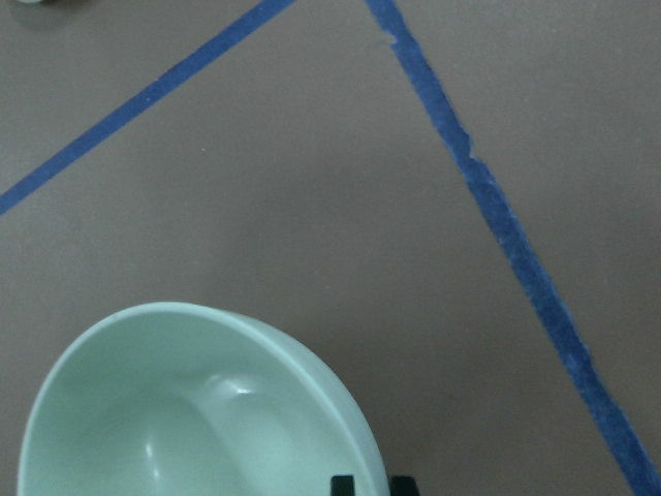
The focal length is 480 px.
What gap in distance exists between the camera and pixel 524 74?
0.175 m

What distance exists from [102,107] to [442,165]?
17.0cm

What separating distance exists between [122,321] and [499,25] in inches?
6.81

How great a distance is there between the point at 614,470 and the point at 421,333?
0.077 m

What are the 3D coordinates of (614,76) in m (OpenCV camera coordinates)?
(0.098, -0.059, 0.165)

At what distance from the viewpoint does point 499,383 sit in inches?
6.78

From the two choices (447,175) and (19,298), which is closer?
(447,175)

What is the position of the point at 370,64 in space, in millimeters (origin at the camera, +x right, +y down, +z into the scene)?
(16, -74, 194)

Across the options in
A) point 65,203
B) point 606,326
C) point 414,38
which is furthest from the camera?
point 65,203

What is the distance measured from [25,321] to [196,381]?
0.120 m

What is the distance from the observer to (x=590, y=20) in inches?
6.63

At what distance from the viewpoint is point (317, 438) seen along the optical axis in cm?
18.2

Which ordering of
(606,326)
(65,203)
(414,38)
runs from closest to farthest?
(606,326), (414,38), (65,203)

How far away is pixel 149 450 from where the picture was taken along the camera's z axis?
196 millimetres

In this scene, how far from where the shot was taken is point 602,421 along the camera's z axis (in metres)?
0.161

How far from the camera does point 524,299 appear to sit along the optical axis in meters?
0.171

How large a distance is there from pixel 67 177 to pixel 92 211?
0.081 ft

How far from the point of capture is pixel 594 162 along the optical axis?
16.6cm

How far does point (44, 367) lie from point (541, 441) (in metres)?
0.232

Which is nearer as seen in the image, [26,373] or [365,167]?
[365,167]

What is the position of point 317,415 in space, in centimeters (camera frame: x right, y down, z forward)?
(-0.5, 6.4, 18.2)

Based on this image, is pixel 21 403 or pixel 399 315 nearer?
pixel 399 315

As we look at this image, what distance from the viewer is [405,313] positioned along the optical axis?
0.185 meters
